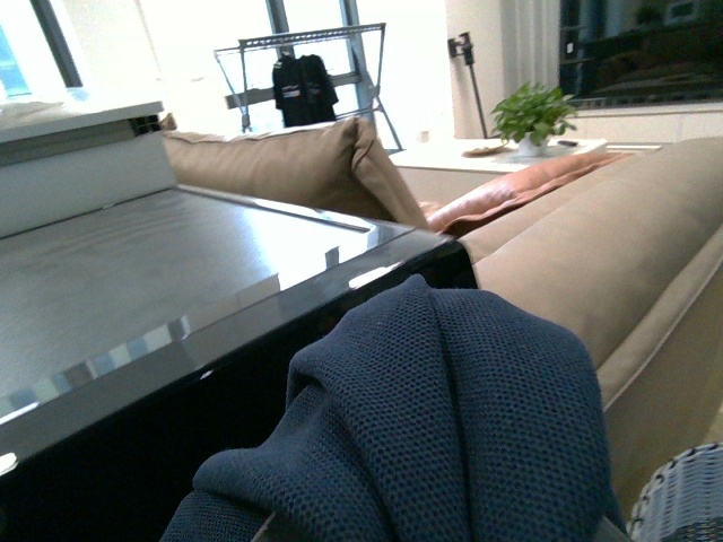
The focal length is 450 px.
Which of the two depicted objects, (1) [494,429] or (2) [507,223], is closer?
(1) [494,429]

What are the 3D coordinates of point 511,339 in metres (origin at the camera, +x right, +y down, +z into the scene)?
(0.024, 0.010, 0.072)

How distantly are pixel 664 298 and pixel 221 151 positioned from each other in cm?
74.3

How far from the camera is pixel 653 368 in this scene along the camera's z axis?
1.610 feet

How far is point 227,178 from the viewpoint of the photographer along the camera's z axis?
0.795 metres

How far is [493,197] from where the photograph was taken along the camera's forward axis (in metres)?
0.999

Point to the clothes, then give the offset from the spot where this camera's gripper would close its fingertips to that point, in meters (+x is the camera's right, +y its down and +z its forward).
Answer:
[441, 429], offset (0.001, 0.003, -0.039)

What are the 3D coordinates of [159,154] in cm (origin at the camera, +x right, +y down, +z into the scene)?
(-28.5, -17.5, 63.5)

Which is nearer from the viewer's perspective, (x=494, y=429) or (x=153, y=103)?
(x=494, y=429)

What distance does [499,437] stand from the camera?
61 millimetres

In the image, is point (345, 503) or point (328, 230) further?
point (328, 230)

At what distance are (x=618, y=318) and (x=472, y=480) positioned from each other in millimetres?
485

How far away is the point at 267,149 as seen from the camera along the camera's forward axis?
73.0 cm

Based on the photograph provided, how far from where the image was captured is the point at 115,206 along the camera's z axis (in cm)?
58.2

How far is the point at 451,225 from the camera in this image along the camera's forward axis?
3.439 ft

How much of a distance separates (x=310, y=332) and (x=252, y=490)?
134 millimetres

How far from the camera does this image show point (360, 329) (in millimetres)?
81

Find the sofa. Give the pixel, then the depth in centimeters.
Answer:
(586, 260), 51.0 centimeters

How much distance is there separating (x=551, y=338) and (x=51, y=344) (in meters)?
0.251
